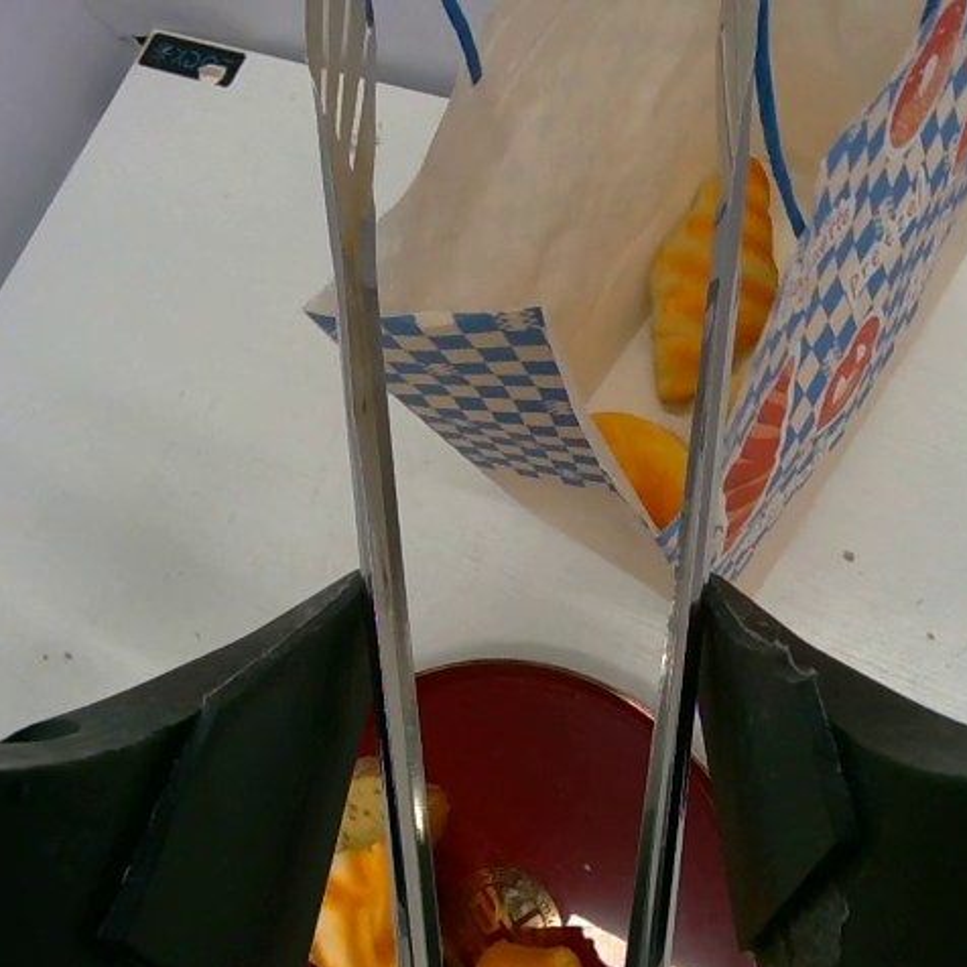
Taking the gripper as zero, is the fake bread loaf at (679, 273)'s sideways error toward the camera's left or right? Right
If the image is split into two equal columns numbered 0 and 1 from the right, which holds the fake bread loaf at (679, 273), column 0 or column 1? Column 0
If the photo were flipped horizontally, which side would the bag at (846, 80) be on, left or right? Left
